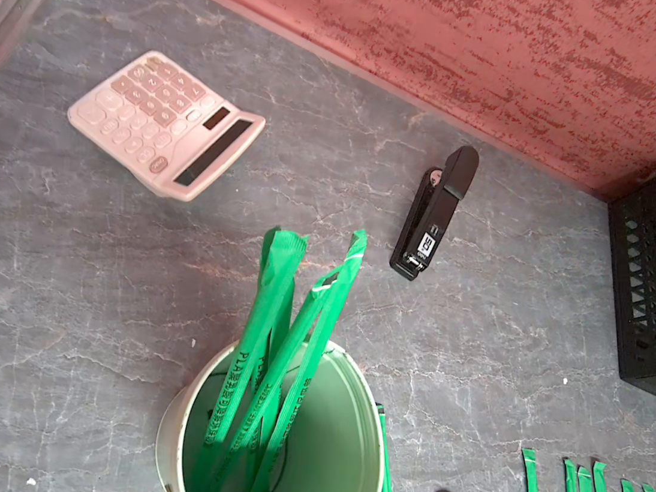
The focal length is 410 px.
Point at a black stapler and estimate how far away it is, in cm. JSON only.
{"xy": [444, 186], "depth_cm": 43.0}
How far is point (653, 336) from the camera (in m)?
0.484
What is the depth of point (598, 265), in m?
0.552
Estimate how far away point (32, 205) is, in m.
0.336
